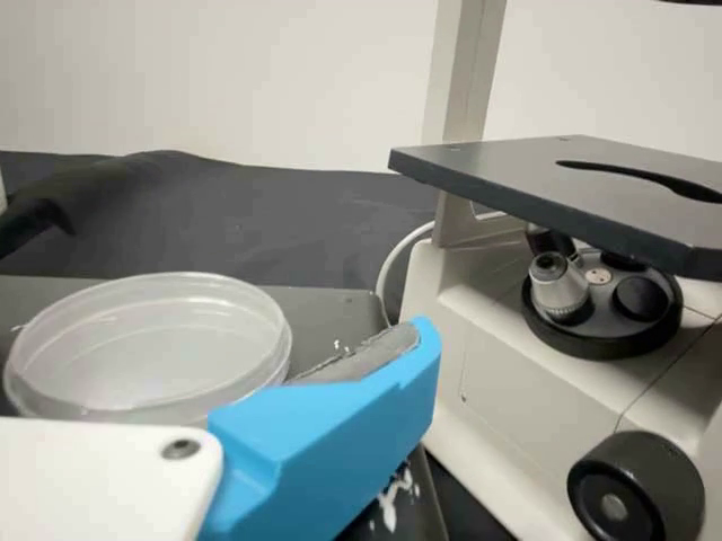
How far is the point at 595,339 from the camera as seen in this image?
250 millimetres

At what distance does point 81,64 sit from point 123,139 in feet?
0.541

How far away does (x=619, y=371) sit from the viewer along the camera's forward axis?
246 mm

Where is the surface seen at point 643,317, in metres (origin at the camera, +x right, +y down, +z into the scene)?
(0.141, 0.024, 0.248)

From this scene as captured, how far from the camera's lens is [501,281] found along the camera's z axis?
0.330 metres

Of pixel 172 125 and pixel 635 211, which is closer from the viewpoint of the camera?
pixel 635 211

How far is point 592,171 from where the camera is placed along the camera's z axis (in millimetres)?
260

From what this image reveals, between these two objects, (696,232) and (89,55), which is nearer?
(696,232)

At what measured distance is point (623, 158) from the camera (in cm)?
30.4

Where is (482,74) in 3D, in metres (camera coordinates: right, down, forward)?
(0.085, -0.138, 0.351)

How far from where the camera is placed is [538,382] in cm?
26.3

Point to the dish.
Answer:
[148, 344]

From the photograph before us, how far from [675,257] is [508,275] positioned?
0.171 m

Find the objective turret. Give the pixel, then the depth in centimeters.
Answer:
(601,320), 25.4 centimeters

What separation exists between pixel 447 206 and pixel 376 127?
0.812 metres

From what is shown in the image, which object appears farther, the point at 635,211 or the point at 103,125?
the point at 103,125

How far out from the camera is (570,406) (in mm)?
248

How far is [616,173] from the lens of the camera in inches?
11.06

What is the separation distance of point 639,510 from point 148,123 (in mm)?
1157
